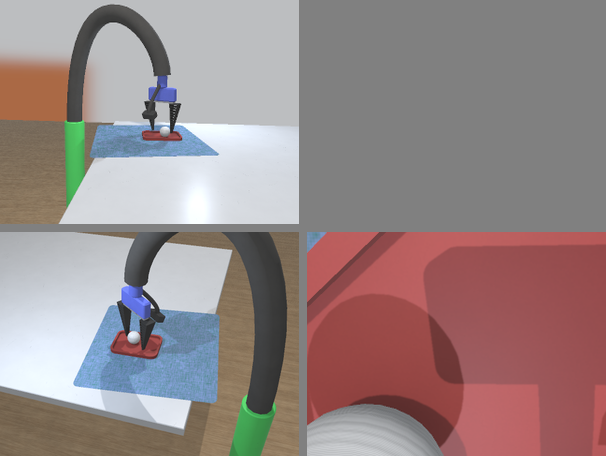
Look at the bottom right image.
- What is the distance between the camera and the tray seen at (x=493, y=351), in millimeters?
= 90
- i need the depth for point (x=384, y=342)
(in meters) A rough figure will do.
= 0.09
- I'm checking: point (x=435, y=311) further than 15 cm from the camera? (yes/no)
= No.
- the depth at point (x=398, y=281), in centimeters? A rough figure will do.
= 9
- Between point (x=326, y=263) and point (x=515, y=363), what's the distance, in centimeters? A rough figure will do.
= 5
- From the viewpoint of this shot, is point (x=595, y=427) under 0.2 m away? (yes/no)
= Yes.
